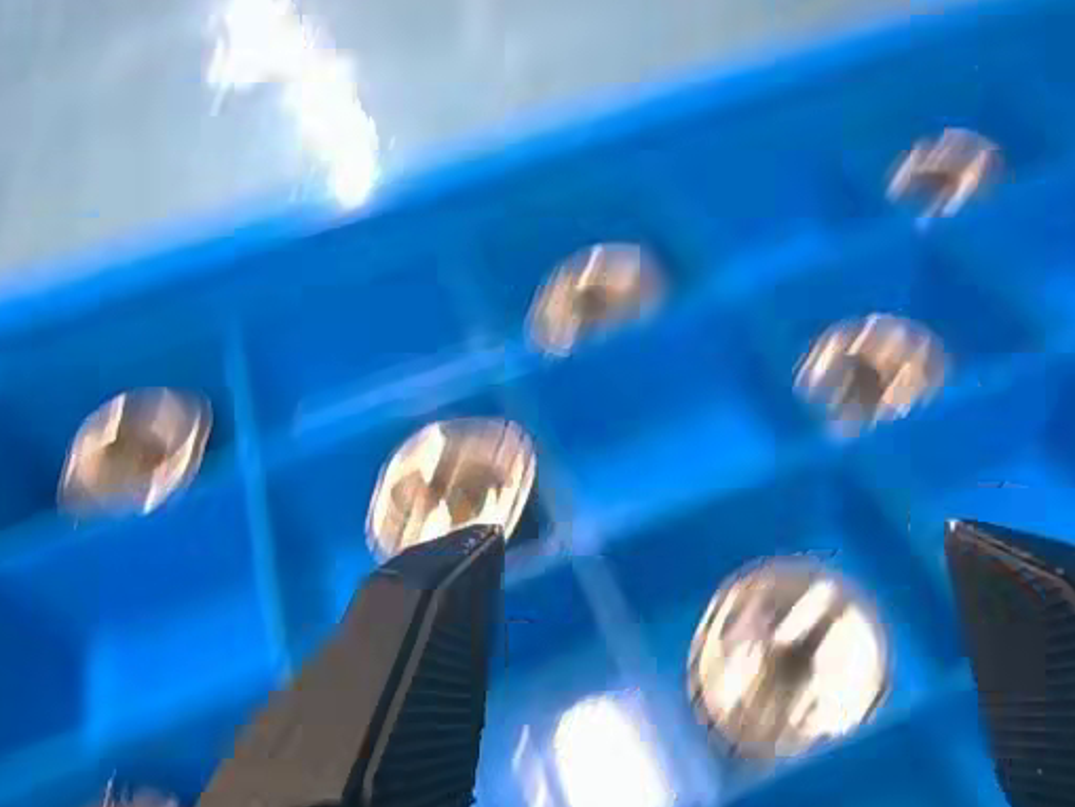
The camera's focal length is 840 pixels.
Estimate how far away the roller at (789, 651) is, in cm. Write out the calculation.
Real span ≈ 3.9 cm
Opposite edges: (691, 696), (877, 612)
Span in pixels = sqrt((877 - 691)^2 + (696 - 612)^2) = 204 px
Distance = focal length * real span / span in pixels = 840 * 3.9 / 204 = 16.1 cm
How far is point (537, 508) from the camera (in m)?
0.17
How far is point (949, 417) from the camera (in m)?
0.17
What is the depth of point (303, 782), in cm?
6.1
